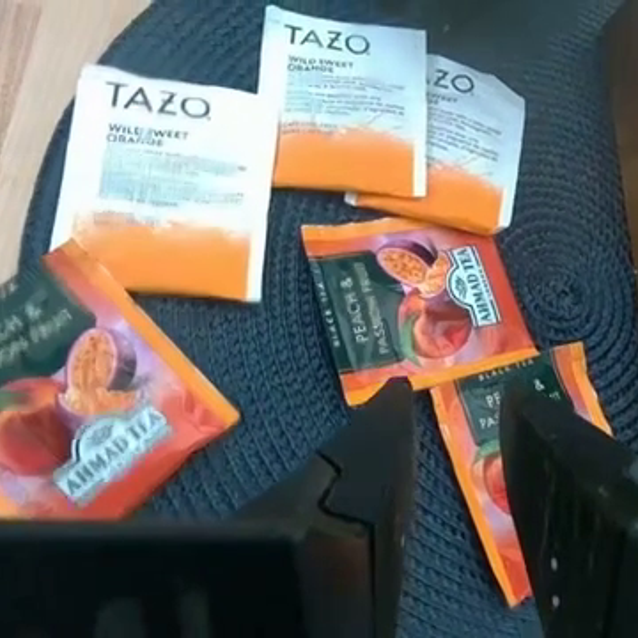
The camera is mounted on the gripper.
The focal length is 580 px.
1. Swinging the camera to the right, is the orange sachet at <50, 397> lost from view earlier or later than the middle of the current shot?
(a) earlier
(b) later
(a)
2. Someone sees this photo directly on a screen. Which half, left or right, should they look at to find the orange sachet at <50, 397>?
(a) left
(b) right
(a)
